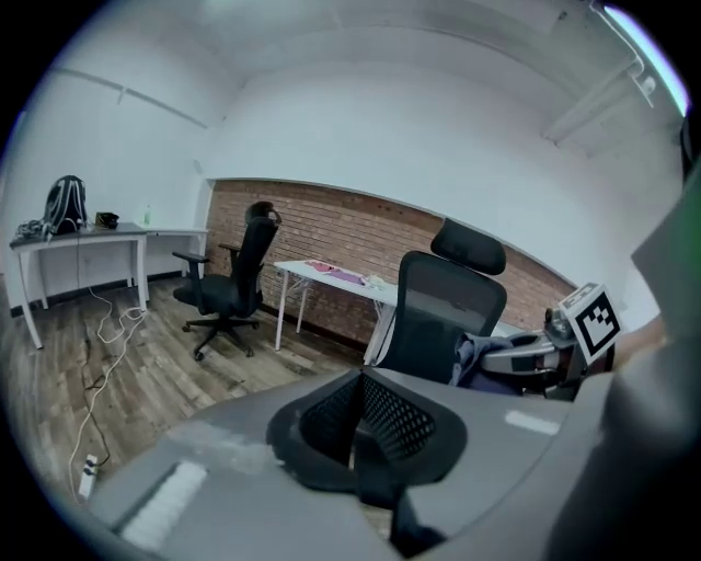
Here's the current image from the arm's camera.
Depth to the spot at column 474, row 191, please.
Maybe 1038 mm.
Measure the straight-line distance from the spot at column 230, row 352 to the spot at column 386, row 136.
It's about 2125 mm.
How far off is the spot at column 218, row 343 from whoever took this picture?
Approximately 1043 mm.
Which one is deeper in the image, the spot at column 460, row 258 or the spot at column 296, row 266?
The spot at column 296, row 266 lies farther out.
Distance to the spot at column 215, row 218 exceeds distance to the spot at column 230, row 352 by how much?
Estimated 650 mm.
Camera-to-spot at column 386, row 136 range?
Maybe 1072 mm.
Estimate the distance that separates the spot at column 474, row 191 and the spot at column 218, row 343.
Looks like 2374 mm.
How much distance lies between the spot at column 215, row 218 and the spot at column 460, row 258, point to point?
Roughly 2649 mm in a straight line.
